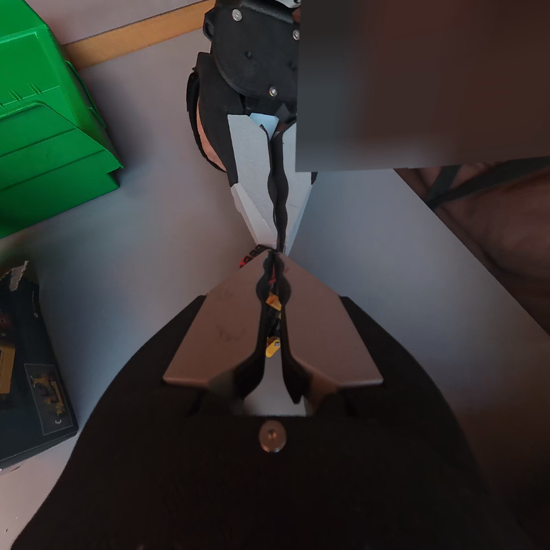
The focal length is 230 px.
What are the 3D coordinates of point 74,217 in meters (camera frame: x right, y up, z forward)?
(-0.213, 0.061, 0.246)

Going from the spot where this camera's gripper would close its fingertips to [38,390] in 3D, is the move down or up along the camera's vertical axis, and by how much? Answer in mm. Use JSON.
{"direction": "down", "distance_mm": 99}

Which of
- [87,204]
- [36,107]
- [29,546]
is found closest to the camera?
[29,546]

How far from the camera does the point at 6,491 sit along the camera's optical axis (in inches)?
6.88

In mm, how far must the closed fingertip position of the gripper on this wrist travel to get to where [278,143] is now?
77

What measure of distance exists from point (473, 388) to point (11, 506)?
38.1 centimetres

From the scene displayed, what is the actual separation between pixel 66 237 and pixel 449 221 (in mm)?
409

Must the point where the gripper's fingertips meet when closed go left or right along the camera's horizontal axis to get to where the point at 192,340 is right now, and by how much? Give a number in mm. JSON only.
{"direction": "left", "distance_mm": 27}

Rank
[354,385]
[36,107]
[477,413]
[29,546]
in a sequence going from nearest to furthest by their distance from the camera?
[29,546], [354,385], [36,107], [477,413]

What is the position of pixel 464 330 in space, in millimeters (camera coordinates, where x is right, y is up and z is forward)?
(180, -53, 219)

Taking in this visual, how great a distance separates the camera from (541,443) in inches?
7.57

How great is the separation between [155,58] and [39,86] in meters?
0.15

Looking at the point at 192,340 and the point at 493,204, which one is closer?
the point at 192,340

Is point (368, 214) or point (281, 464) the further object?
point (368, 214)

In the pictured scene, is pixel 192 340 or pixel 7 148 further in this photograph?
pixel 7 148

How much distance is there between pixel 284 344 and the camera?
0.08 metres

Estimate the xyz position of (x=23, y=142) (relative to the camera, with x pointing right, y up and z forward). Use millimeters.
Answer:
(-189, 100, 174)

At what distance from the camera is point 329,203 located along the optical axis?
0.848 feet

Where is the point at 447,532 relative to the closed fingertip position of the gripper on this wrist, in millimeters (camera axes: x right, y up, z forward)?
(29, -58, -114)

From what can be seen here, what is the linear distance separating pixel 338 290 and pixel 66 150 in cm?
26.9

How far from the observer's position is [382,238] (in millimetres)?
247

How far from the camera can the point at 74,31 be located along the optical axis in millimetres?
294

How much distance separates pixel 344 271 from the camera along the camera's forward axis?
0.771 ft

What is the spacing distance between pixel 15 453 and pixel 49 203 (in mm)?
213

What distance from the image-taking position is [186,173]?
26.6 cm

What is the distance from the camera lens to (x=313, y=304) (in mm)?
91

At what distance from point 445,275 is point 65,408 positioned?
36.1cm
